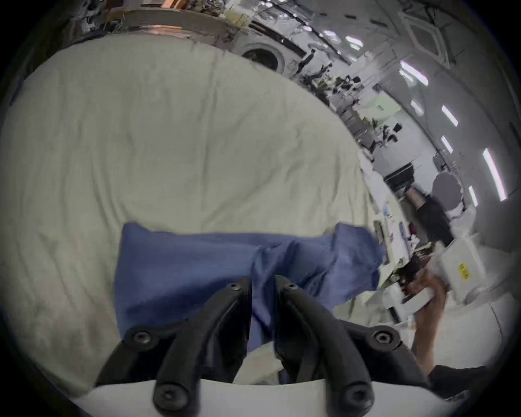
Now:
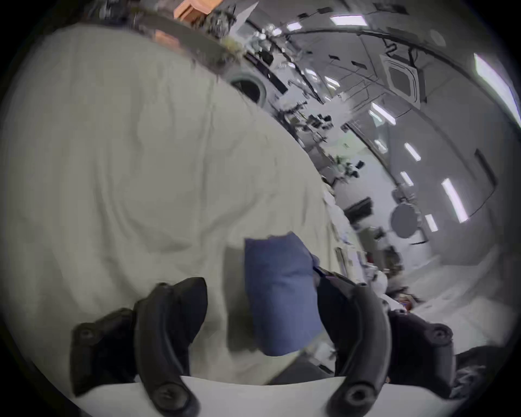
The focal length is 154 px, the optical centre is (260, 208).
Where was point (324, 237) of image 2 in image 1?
[360, 210]
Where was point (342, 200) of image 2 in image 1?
[382, 165]
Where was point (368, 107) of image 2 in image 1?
[397, 67]
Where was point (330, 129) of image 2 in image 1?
[361, 90]
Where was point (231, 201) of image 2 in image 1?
[241, 180]
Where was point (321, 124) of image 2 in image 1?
[351, 86]
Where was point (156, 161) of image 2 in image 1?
[152, 155]
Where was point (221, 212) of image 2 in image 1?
[227, 195]
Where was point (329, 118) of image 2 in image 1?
[358, 79]
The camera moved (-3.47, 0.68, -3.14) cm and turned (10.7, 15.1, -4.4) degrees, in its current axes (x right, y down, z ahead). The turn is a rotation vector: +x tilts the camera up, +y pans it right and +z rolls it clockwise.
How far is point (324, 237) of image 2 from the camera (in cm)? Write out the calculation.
Match in image 1: (360, 210)
Lens distortion: too large to triangulate
Depth ≈ 48.6 cm
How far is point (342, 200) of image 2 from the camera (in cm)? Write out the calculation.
Match in image 1: (382, 165)
Lens distortion: too large to triangulate
Depth ≈ 467.6 cm
